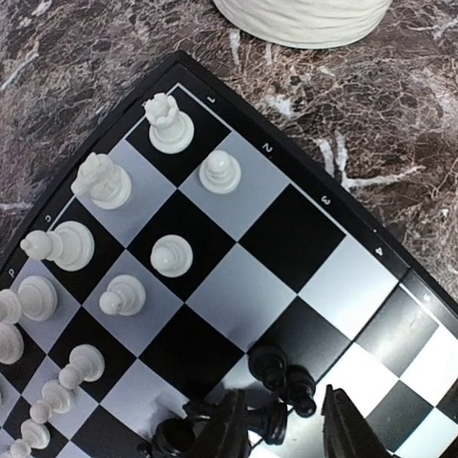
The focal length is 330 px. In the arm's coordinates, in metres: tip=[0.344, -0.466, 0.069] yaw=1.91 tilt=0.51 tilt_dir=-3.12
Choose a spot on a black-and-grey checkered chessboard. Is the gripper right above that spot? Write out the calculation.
Black-and-grey checkered chessboard: at (296, 271)
Where the gripper would land: (273, 374)
Offset right in the picture ≈ 0.011 m
Offset up in the picture ≈ 0.040 m
Picture right, in the arm's axes = (cos(yaw), sin(yaw)) = (cos(1.91), sin(1.91)) = (-0.333, 0.943)
Picture up, in the arm's axes = (-sin(yaw), cos(yaw)) = (-0.943, -0.333)
Move = offset right × picture right + offset up × picture up = 0.011 × (-0.333, 0.943) + 0.040 × (-0.943, -0.333) = (-0.041, -0.003) m
Goal = tip + move = (0.344, -0.466) + (-0.041, -0.003) = (0.303, -0.469) m
Length of the move = √((-0.041)² + (-0.003)²) = 0.041 m
Lined up (within 0.02 m)? 0.041 ≥ 0.02, so no
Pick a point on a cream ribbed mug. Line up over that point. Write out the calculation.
Cream ribbed mug: at (310, 24)
Where the gripper would land: (273, 374)
Offset right in the picture ≈ 0.018 m
Offset up in the picture ≈ 0.147 m
Picture right, in the arm's axes = (cos(yaw), sin(yaw)) = (cos(1.91), sin(1.91)) = (-0.333, 0.943)
Picture up, in the arm's axes = (-sin(yaw), cos(yaw)) = (-0.943, -0.333)
Move = offset right × picture right + offset up × picture up = 0.018 × (-0.333, 0.943) + 0.147 × (-0.943, -0.333) = (-0.145, -0.032) m
Goal = tip + move = (0.344, -0.466) + (-0.145, -0.032) = (0.199, -0.498) m
Length of the move = √((-0.145)² + (-0.032)²) = 0.148 m
Lined up before moving (within 0.02 m)? 0.148 ≥ 0.02, so no
